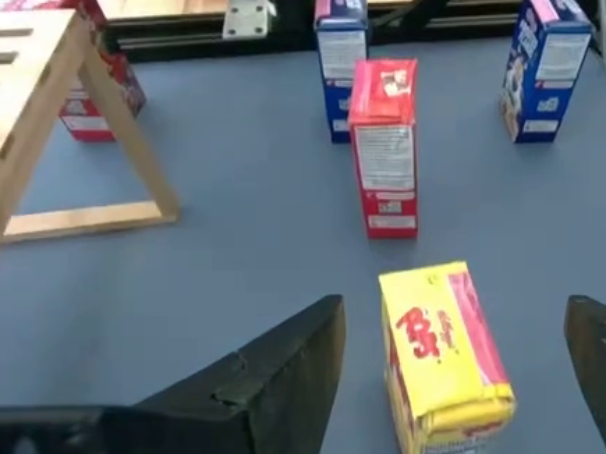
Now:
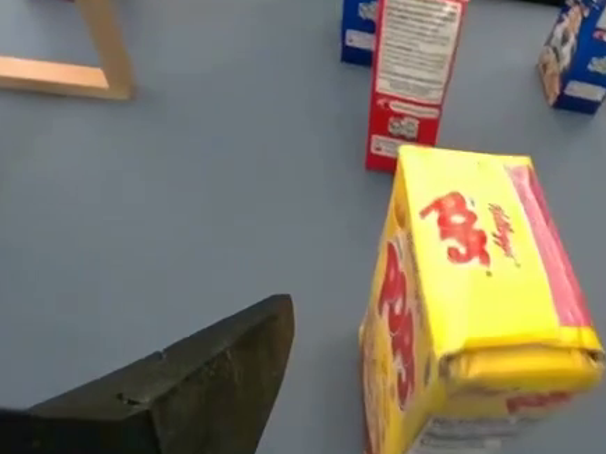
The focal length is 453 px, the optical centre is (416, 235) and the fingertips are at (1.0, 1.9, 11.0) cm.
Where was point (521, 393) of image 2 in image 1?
[469, 427]
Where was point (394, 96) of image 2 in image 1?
[378, 189]
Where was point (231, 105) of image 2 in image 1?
[255, 205]
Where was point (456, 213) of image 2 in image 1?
[417, 323]
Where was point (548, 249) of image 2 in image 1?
[475, 335]
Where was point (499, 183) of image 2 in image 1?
[443, 292]
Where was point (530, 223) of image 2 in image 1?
[463, 319]
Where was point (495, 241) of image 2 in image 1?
[441, 338]
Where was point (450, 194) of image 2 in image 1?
[412, 309]
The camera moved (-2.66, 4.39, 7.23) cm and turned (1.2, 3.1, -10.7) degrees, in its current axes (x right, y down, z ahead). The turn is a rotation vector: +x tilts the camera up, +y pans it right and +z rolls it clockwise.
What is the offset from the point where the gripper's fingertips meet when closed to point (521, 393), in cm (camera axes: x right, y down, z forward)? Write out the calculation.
Match in image 1: (469, 427)
Lens distortion: small
Corrected for the turn = (469, 427) rotated by (-1.2, -3.1, 10.7) degrees = (407, 442)
Parallax in x = 407 − 521 = -114 px
Pixels from centre = 407 − 416 = -9 px
Depth = (focal length × move right − pixels from centre × move ahead) / parallax = (453 × (-2.66) − (-9) × 7.23) / (-114) = (-1204.98 − (-65.07)) / (-114) = -1139.91 / (-114) = 10.0 cm
Right of the camera = (x − centre x) × depth / focal length = (521 − 416) × 10.0 / 453 = 2.3 cm
Down from the camera = (y − centre y) × depth / focal length = (393 − 235) × 10.0 / 453 = 3.5 cm
From the fingertips = (right, down, depth) − fingertips = (2.3, 3.5, 10.0) − (1.0, 1.9, 11.0) = (1.3, 1.6, -1.0) cm
Between the fingers? maybe
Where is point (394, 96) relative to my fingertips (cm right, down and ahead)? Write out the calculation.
Match in image 1: (378, 189)
Lens distortion: small
Corrected for the turn = (378, 189) rotated by (-1.2, -3.1, 10.7) degrees = (362, 190)
Parallax in y = 190 − 96 = 94 px
Pixels from centre = 190 − 235 = -45 px
Depth = (focal length × move down − pixels from centre × move ahead) / parallax = (453 × 4.39 − (-45) × 7.23) / 94 = (1988.67 − (-325.35)) / 94 = 2314.02 / 94 = 24.6 cm
Right of the camera = (x − centre x) × depth / focal length = (394 − 416) × 24.6 / 453 = -1.2 cm
Down from the camera = (y − centre y) × depth / focal length = (96 − 235) × 24.6 / 453 = -7.5 cm
From the fingertips = (right, down, depth) − fingertips = (-1.2, -7.5, 24.6) − (1.0, 1.9, 11.0) = (-2.2, -9.4, 13.6) cm
Between the fingers? no
